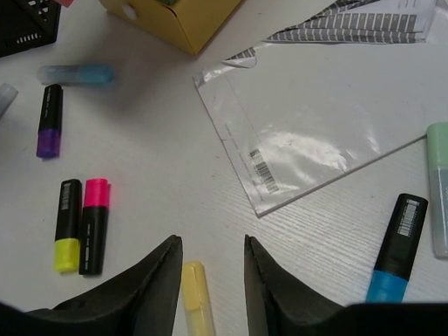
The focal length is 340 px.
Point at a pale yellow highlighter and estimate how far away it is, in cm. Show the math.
Pixel: (200, 328)
Endpoints: (188, 332), (213, 328)
Span in the image = √((213 − 188)² + (332 − 328)²) = 25 px
Physical span ≈ 2.3 cm
Distance = focal length × physical span / span in the image = 340 × 2.3 / 25 = 31.3 cm
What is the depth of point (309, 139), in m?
0.340
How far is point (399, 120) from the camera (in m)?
0.322
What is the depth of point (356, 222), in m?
0.308
